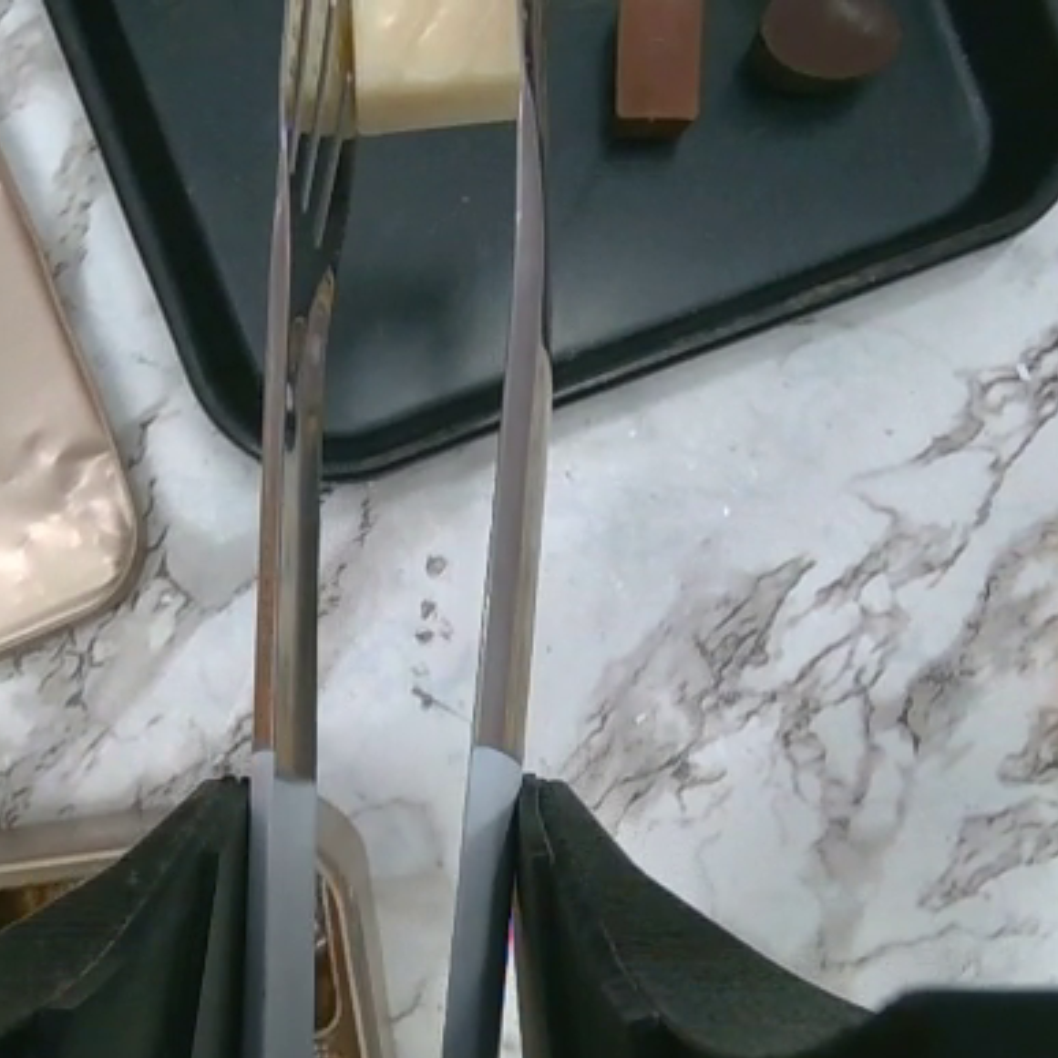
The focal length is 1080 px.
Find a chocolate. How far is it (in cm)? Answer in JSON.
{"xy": [665, 42], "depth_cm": 27.3}
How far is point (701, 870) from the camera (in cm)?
29.2
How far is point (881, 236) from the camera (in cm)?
28.9
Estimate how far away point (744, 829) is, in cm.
29.2
